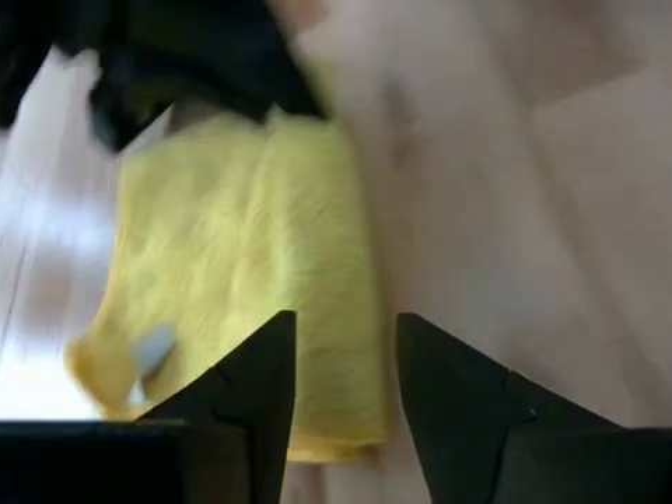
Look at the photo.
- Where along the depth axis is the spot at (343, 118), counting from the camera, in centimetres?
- 17.1 cm
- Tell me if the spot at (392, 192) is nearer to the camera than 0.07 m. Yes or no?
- no
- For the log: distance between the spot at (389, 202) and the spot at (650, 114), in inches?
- 3.0 in
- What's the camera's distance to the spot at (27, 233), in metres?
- 0.250 m
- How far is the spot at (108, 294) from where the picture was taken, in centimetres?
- 18.7 cm
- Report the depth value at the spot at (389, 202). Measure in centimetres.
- 15.2 cm
